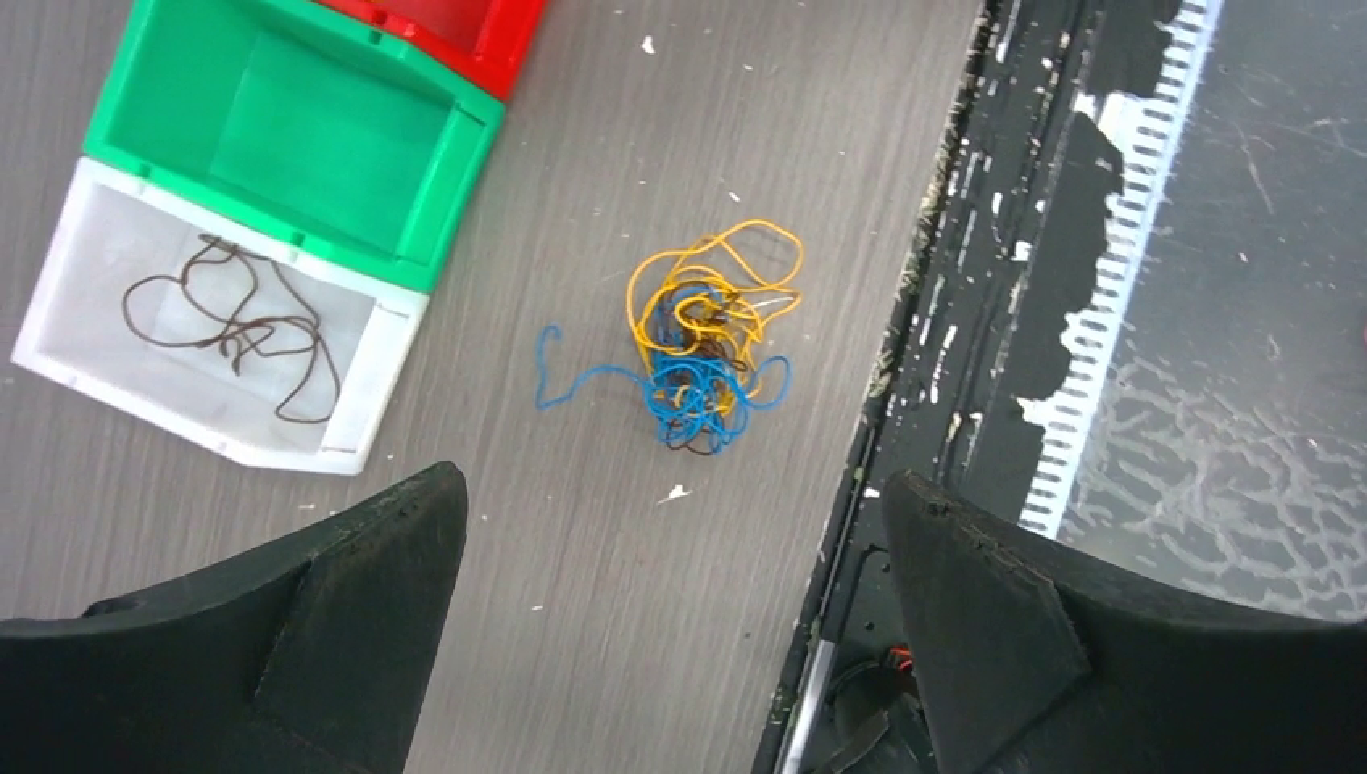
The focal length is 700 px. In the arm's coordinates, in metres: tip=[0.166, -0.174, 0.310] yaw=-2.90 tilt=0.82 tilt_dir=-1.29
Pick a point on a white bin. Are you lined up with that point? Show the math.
White bin: pixel (129, 229)
Spot straight below the gripper: (697, 398)
Error right in the picture ≈ -0.325 m
Error up in the picture ≈ 0.095 m
Picture right, in the arm's axes = (cos(yaw), sin(yaw)) = (cos(-2.90), sin(-2.90)) = (-0.971, -0.239)
Picture up, in the arm's axes = (-sin(yaw), cos(yaw)) = (0.239, -0.971)
Move = error right · picture right + error up · picture up = -0.325 · (-0.971, -0.239) + 0.095 · (0.239, -0.971) = (0.338, -0.015) m
Goal = tip + move = (0.166, -0.174) + (0.338, -0.015) = (0.504, -0.189) m
Length of the move = √(0.338² + (-0.015)²) = 0.338 m
Lined up (within 0.02 m)? 0.338 ≥ 0.02, so no
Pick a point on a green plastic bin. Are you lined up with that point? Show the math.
Green plastic bin: pixel (278, 112)
Spot straight below the gripper: (697, 398)
Error right in the picture ≈ -0.264 m
Error up in the picture ≈ 0.176 m
Picture right, in the arm's axes = (cos(yaw), sin(yaw)) = (cos(-2.90), sin(-2.90)) = (-0.971, -0.239)
Picture up, in the arm's axes = (-sin(yaw), cos(yaw)) = (0.239, -0.971)
Move = error right · picture right + error up · picture up = -0.264 · (-0.971, -0.239) + 0.176 · (0.239, -0.971) = (0.298, -0.108) m
Goal = tip + move = (0.166, -0.174) + (0.298, -0.108) = (0.464, -0.282) m
Length of the move = √(0.298² + (-0.108)²) = 0.317 m
Lined up (within 0.02 m)? 0.317 ≥ 0.02, so no
